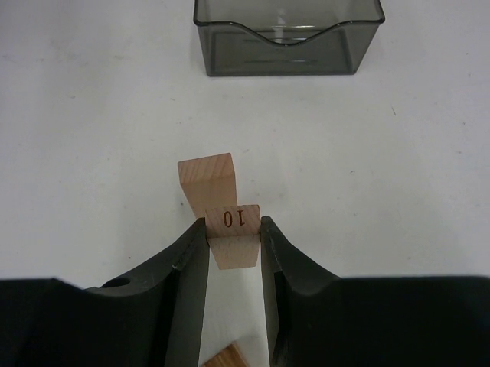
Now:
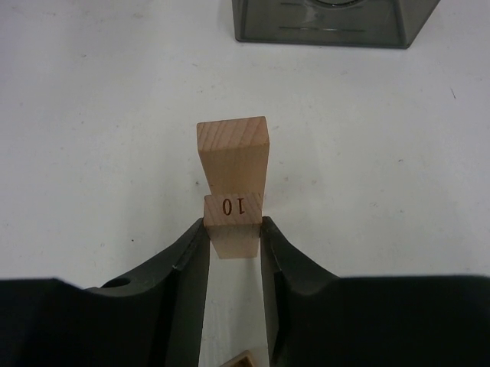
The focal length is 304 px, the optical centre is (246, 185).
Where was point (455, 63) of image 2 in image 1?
[395, 84]
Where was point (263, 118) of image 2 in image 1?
[229, 154]
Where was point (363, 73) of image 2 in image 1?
[318, 97]
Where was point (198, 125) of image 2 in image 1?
[179, 163]
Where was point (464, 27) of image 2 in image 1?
[400, 53]
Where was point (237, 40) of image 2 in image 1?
[208, 74]
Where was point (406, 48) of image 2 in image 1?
[353, 74]
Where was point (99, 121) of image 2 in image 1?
[91, 155]
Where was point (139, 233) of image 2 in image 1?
[135, 251]
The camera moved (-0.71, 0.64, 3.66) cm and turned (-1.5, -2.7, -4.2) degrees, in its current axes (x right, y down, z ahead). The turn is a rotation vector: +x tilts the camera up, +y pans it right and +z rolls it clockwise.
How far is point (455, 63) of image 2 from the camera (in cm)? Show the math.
In image 1: (395, 84)
Lens distortion: small
Without the rotation = (395, 84) rotated by (1.5, 2.7, 4.2) degrees = (422, 85)
Disparity in x = 422 − 455 = -33 px
Pixels from centre = 422 − 246 = 176 px
Depth = (focal length × move right − pixels from centre × move ahead) ÷ disparity = (304 × (-0.71) − 176 × 3.66) ÷ (-33) = (-215.84 − 644.16) ÷ (-33) = -860 ÷ (-33) = 26.1 cm
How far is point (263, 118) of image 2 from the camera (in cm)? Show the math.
In image 1: (229, 154)
Lens distortion: small
Without the rotation = (229, 154) rotated by (1.5, 2.7, 4.2) degrees = (246, 145)
Disparity in y = 145 − 118 = 27 px
Pixels from centre = 145 − 185 = -40 px
Depth = (focal length × move down − pixels from centre × move ahead) ÷ disparity = (304 × 0.64 − (-40) × 3.66) ÷ 27 = (194.56 − (-146.4)) ÷ 27 = 340.96 ÷ 27 = 12.6 cm
